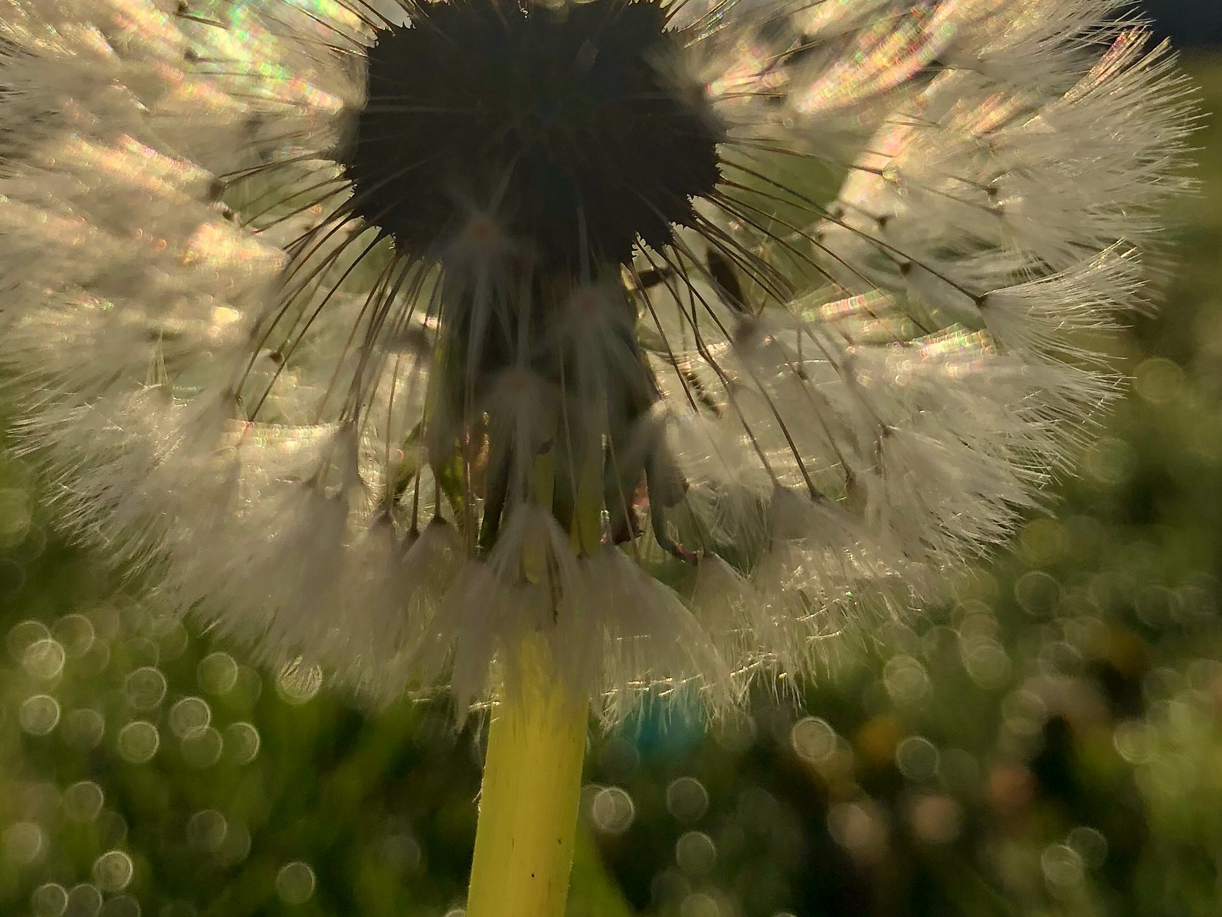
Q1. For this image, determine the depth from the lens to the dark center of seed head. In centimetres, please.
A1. roughly 8.1 cm

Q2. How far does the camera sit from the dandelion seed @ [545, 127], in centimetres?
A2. roughly 8.1 cm

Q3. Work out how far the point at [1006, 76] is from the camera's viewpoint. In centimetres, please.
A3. roughly 8.8 cm

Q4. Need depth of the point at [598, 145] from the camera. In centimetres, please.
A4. roughly 8.2 cm

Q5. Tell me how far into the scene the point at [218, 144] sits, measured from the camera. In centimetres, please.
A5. roughly 8.8 cm

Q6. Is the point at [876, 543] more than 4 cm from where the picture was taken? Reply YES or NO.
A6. YES

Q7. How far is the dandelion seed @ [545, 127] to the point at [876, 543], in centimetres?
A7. roughly 1.9 cm

